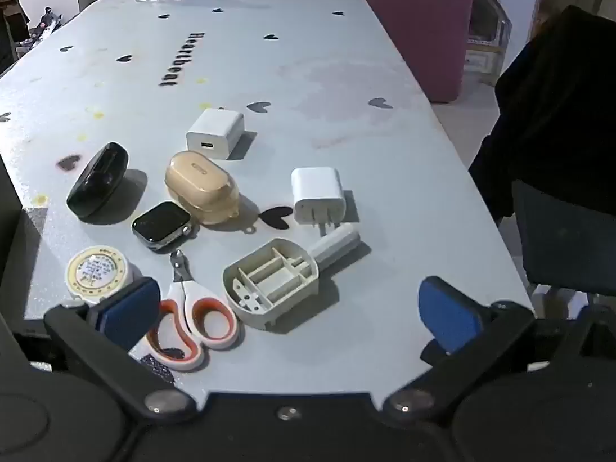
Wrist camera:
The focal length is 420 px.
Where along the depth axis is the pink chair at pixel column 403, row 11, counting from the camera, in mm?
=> about 1761 millimeters
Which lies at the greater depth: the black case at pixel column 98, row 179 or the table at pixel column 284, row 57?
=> the table
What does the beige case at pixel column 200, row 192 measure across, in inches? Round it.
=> about 2 inches
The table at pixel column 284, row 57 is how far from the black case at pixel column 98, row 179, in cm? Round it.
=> about 38 centimeters
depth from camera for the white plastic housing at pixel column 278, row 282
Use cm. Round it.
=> about 28 centimeters
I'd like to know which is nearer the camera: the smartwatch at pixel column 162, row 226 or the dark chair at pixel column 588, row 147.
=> the smartwatch
